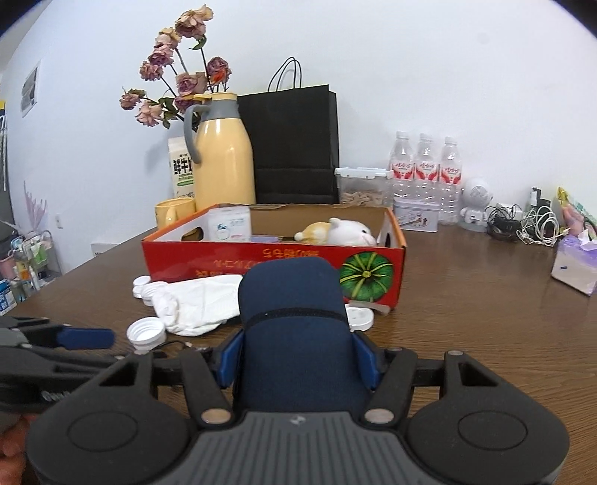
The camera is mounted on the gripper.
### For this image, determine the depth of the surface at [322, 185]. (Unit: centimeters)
62.4 cm or so.

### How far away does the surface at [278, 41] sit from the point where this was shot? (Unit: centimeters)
58.8 cm from the camera.

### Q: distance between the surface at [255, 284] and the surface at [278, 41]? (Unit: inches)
Straight line: 30.8 in.

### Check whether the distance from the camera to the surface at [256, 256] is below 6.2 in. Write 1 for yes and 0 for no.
0

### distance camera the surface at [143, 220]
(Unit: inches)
I'd estimate 38.5 in.

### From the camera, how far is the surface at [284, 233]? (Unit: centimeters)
52.4 cm, roughly.

